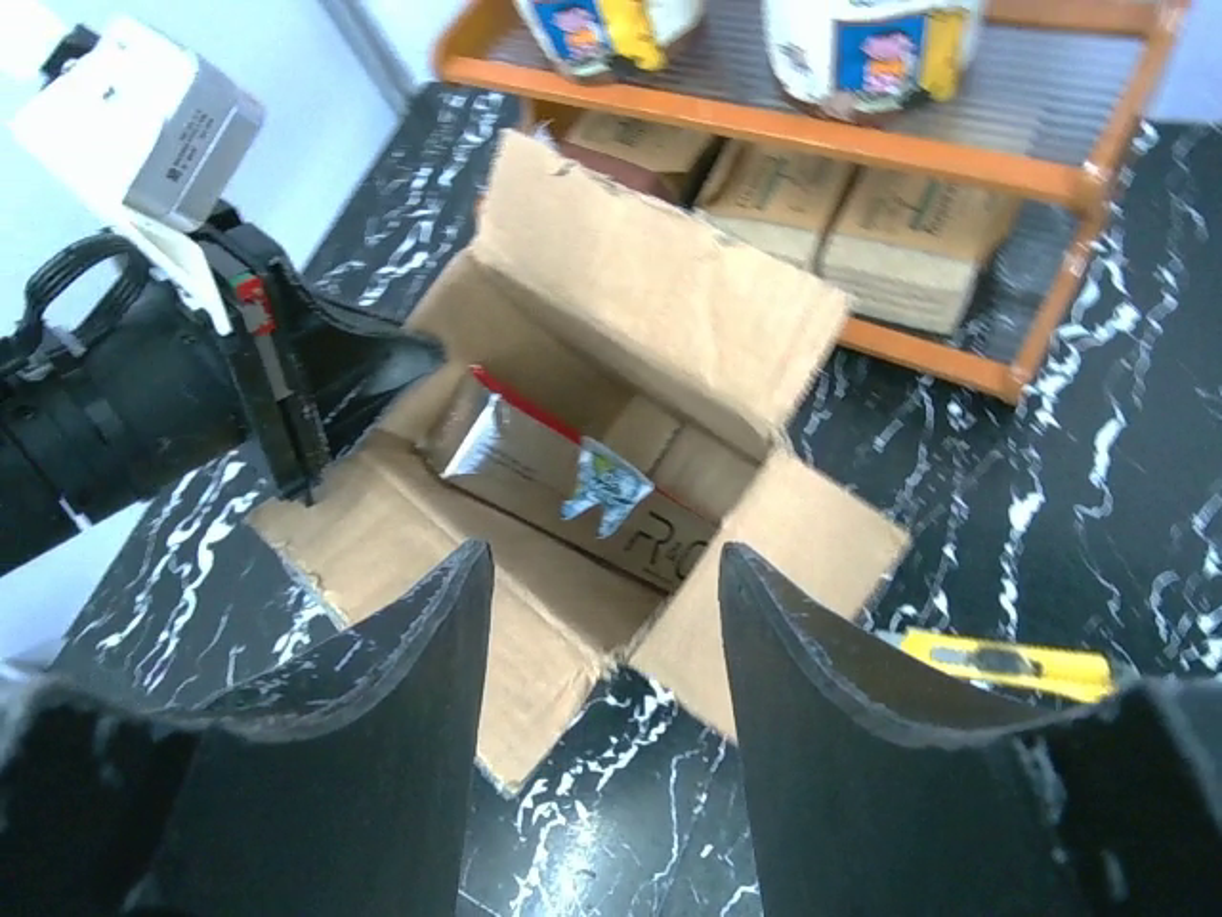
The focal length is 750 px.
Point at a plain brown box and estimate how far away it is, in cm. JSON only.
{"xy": [596, 297], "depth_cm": 28.8}
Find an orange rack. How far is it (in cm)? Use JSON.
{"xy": [1062, 77], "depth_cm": 42.2}
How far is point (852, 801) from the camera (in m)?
0.065
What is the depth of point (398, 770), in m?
0.080
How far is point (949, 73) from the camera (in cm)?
42.1
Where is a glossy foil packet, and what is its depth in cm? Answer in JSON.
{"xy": [850, 58], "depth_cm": 40.7}
